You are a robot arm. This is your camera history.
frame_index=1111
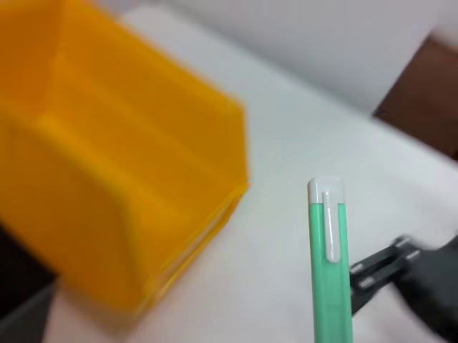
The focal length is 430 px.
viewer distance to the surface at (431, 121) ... 1862 millimetres
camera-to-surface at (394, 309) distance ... 400 millimetres
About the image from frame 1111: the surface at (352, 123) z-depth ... 624 millimetres
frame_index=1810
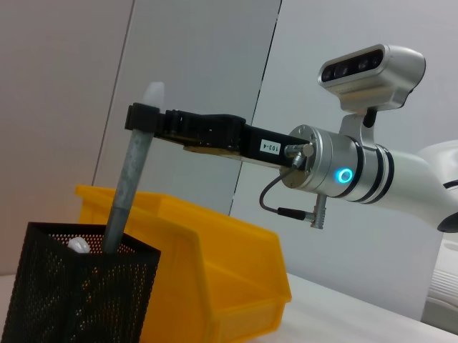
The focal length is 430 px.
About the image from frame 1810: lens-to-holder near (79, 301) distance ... 284 millimetres
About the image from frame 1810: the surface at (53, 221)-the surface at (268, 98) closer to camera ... the surface at (53, 221)
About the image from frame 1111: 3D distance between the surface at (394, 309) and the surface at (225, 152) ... 214 millimetres
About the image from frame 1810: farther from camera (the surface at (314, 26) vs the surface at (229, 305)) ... the surface at (314, 26)
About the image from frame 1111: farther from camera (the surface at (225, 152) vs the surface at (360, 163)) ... the surface at (360, 163)
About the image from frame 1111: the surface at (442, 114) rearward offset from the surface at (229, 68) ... 1314 millimetres
